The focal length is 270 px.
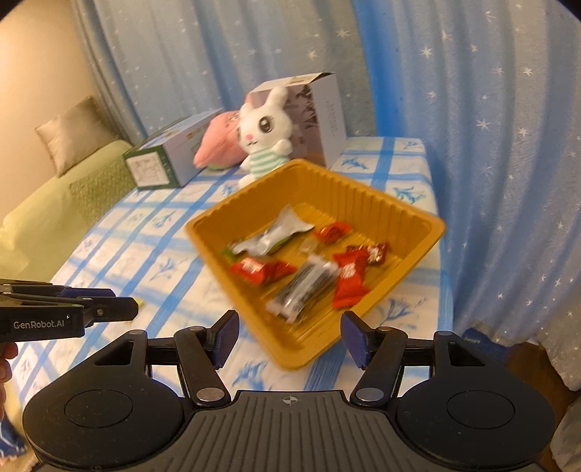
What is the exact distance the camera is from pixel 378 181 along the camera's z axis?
17.87 inches

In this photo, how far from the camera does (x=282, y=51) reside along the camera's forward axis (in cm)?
62.6

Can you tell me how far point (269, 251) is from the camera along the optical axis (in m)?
0.36

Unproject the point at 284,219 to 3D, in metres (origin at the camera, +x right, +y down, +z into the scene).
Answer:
(-0.007, -0.046, 0.391)

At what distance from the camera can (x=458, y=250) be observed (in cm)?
69.5

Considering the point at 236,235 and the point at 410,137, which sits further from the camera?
the point at 410,137

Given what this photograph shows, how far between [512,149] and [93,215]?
1651 mm

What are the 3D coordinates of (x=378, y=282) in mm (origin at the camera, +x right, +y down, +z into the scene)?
(103, 36, 302)

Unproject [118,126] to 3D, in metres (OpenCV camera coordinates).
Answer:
(-1.052, -0.771, 1.305)

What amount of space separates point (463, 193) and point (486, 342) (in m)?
0.66

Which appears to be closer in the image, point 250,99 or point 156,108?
point 250,99

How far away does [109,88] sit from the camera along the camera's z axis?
1114mm

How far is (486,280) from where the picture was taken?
632mm

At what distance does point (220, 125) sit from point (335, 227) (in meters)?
0.42

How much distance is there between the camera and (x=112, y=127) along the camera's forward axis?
4.268 feet

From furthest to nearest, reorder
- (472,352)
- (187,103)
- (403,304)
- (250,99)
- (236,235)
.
1. (187,103)
2. (250,99)
3. (236,235)
4. (403,304)
5. (472,352)

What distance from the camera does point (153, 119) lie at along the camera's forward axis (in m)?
1.19

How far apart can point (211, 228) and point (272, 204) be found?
103 mm

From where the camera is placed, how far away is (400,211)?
0.29 m

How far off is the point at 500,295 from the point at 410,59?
29.13 inches

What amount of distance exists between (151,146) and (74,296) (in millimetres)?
531

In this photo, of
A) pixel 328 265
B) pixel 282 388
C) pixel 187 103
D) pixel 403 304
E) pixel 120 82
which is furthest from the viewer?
pixel 120 82
